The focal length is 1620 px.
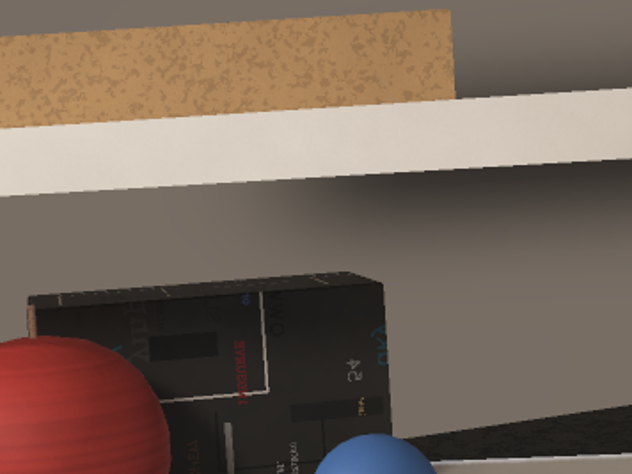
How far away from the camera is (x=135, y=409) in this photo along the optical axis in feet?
1.589

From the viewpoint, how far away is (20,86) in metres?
0.473

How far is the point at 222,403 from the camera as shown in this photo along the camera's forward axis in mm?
554

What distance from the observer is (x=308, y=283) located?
0.578 meters

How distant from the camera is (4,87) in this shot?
0.474 m

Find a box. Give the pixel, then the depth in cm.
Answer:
(244, 379), 55.4 cm

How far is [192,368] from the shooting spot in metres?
0.551
